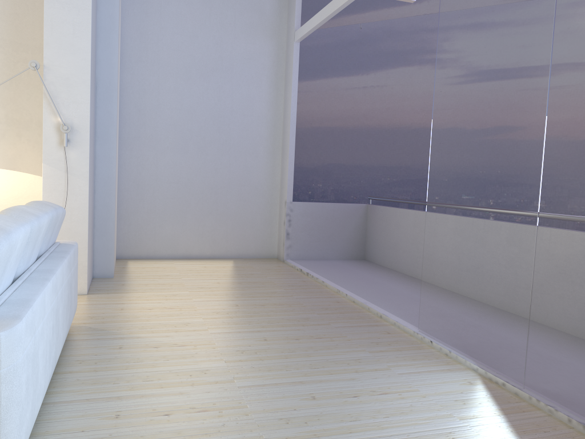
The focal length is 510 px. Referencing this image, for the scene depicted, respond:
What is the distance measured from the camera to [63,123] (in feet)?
13.2

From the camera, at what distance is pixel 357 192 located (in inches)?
376

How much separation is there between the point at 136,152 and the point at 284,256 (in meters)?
2.22

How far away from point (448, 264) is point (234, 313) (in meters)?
1.65

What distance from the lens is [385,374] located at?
2799 mm

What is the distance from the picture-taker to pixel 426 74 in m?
8.79

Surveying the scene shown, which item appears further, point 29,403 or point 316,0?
point 316,0

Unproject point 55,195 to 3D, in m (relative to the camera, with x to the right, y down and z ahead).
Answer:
(-1.93, -0.20, 4.14)

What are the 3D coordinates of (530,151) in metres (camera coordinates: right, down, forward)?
(1.21, -0.34, 2.58)

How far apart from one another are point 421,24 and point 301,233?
4.74 meters

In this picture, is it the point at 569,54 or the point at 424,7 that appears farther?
the point at 424,7

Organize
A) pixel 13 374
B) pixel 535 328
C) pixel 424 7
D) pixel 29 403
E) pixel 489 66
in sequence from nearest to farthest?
pixel 13 374
pixel 29 403
pixel 535 328
pixel 489 66
pixel 424 7

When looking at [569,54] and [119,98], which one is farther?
[119,98]

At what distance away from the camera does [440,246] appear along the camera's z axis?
331 cm

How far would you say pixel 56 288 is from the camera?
2.30 metres

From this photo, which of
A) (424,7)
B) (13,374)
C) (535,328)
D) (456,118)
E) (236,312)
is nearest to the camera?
(13,374)

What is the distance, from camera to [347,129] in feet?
31.6

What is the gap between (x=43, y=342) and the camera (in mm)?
1972

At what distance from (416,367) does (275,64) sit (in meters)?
4.70

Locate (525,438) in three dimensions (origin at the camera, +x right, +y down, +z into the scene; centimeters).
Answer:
(99, 93, 214)

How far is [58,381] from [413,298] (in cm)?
304

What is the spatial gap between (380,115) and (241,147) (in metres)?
3.72

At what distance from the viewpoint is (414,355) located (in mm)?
3123
